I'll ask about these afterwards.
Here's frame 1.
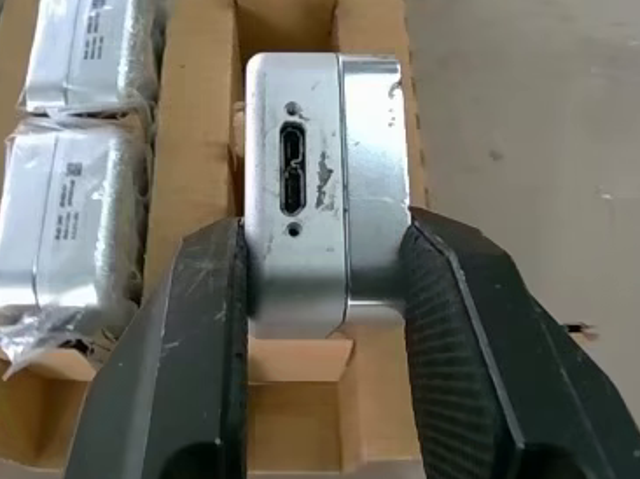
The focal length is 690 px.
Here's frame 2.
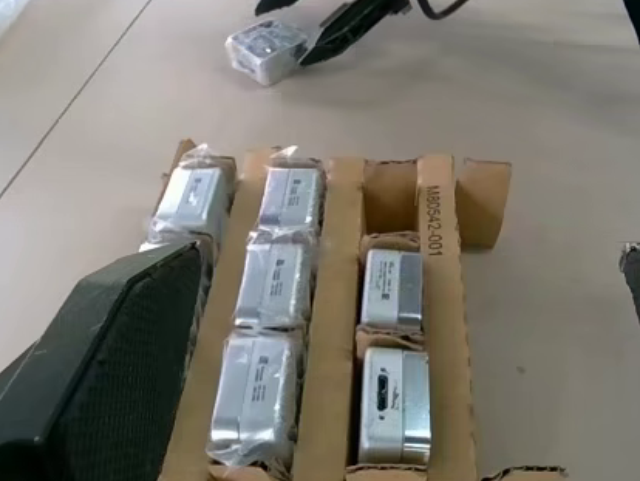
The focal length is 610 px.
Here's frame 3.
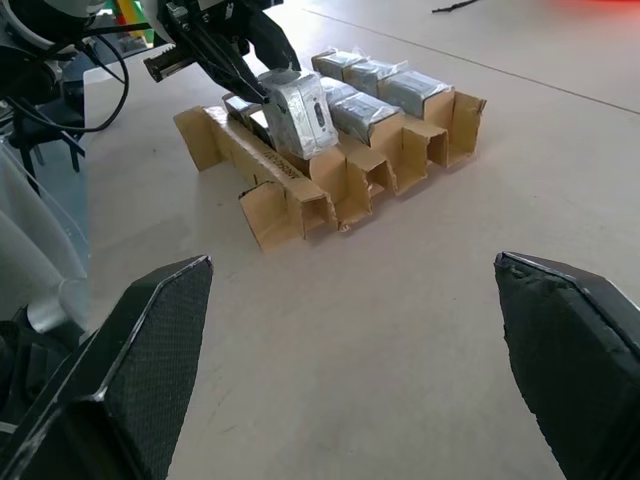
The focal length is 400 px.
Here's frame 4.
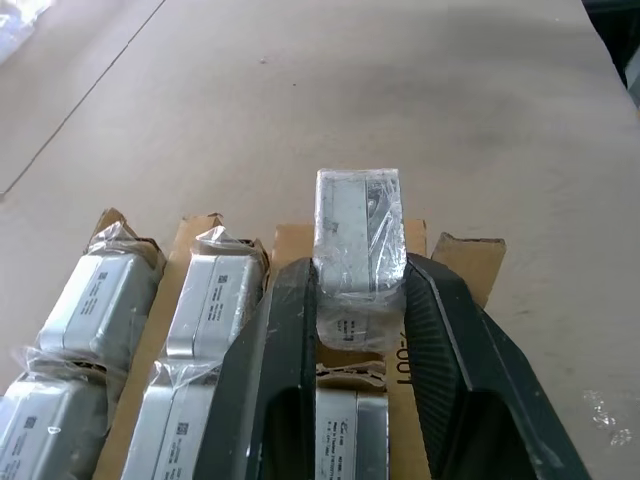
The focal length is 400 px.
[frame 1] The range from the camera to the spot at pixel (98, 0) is 149 mm.
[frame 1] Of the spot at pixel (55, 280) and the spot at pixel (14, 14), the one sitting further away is the spot at pixel (14, 14).
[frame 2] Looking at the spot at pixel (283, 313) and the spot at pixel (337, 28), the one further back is the spot at pixel (337, 28).
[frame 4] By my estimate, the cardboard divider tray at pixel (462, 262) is 130 mm from the camera.
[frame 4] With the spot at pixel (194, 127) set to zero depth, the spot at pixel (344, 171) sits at -139 mm.
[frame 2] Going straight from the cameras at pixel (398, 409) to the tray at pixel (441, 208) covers 97 mm.
